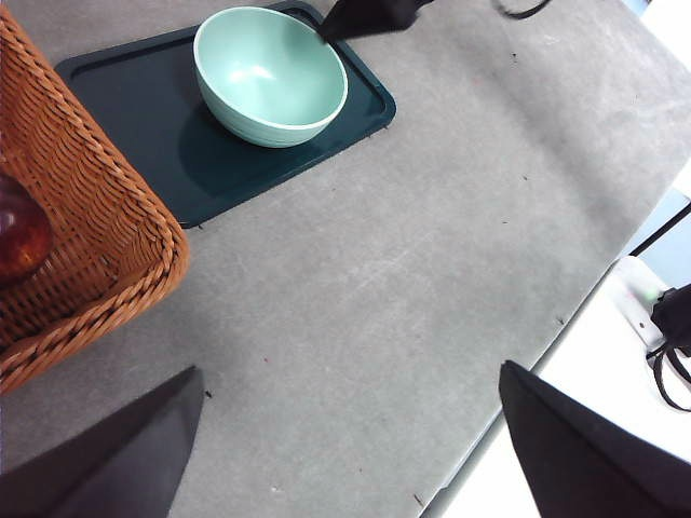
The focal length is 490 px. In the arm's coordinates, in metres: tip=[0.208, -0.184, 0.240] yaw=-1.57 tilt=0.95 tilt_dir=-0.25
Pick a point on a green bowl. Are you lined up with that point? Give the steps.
Green bowl: pixel (272, 80)
Where the gripper would land if lowered vertically: (241, 487)
Error right in the image ≈ -0.014 m, ignoring height (the point only appears right of the landing spot because of the viewpoint)
Error up in the image ≈ 0.331 m
Image right, in the arm's axes = (cos(yaw), sin(yaw)) = (cos(-1.57), sin(-1.57)) = (0.001, -1.000)
Image up, in the arm's axes = (-sin(yaw), cos(yaw)) = (1.000, 0.001)
Move = error right × image right + error up × image up = -0.014 × (0.001, -1.000) + 0.331 × (1.000, 0.001) = (0.331, 0.014) m
Target = tip + move = (0.208, -0.184) + (0.331, 0.014) = (0.539, -0.170) m
Length of the move = √(0.331² + 0.014²) = 0.331 m
Lined up (within 0.02 m)? 0.331 ≥ 0.02, so no
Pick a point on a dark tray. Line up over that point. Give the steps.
Dark tray: pixel (137, 89)
Where the gripper would land if lowered vertically: (241, 487)
Error right in the image ≈ -0.118 m
Error up in the image ≈ 0.284 m
Image right, in the arm's axes = (cos(yaw), sin(yaw)) = (cos(-1.57), sin(-1.57)) = (0.001, -1.000)
Image up, in the arm's axes = (-sin(yaw), cos(yaw)) = (1.000, 0.001)
Move = error right × image right + error up × image up = -0.118 × (0.001, -1.000) + 0.284 × (1.000, 0.001) = (0.284, 0.118) m
Target = tip + move = (0.208, -0.184) + (0.284, 0.118) = (0.492, -0.066) m
Length of the move = √(0.284² + 0.118²) = 0.308 m
Lined up before moving (within 0.02 m)? 0.308 ≥ 0.02, so no
